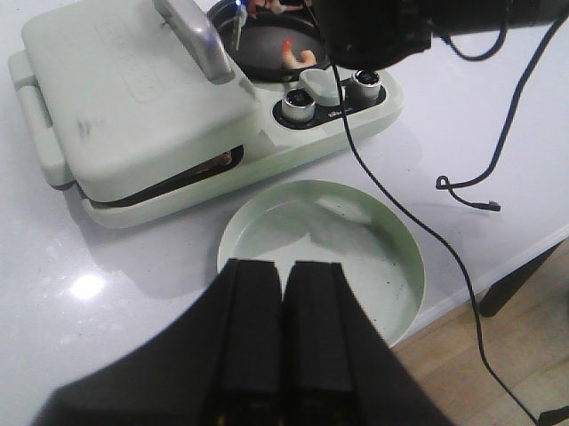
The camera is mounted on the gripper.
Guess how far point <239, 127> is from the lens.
0.367m from the camera.
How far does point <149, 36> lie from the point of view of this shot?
It's about 0.418m away.
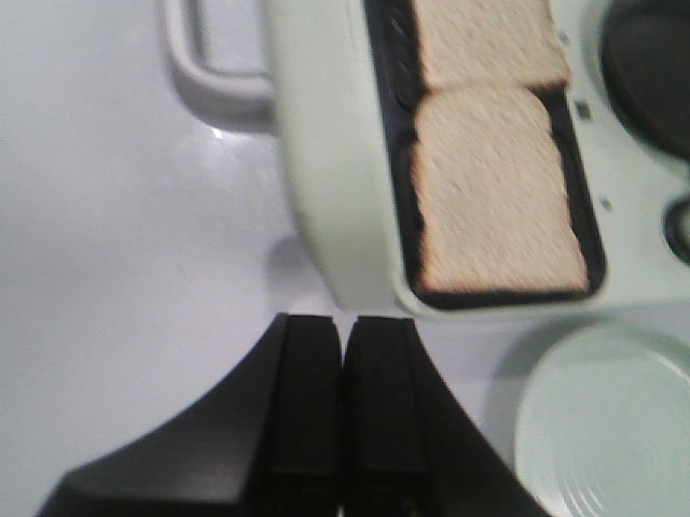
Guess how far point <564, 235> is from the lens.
0.312m from the camera.
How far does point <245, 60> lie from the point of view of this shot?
It's about 0.454m away.
